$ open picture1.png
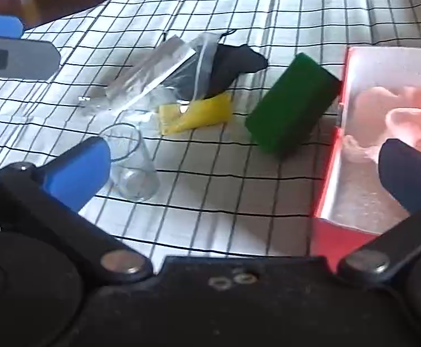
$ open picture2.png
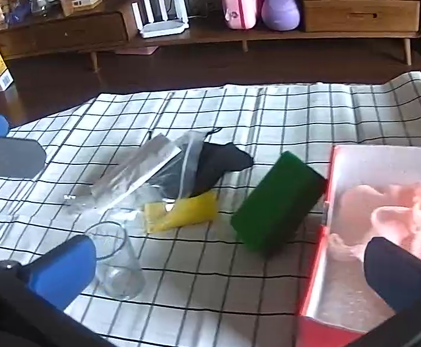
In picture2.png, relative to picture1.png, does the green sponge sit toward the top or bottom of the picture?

Bottom.

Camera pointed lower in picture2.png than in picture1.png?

No.

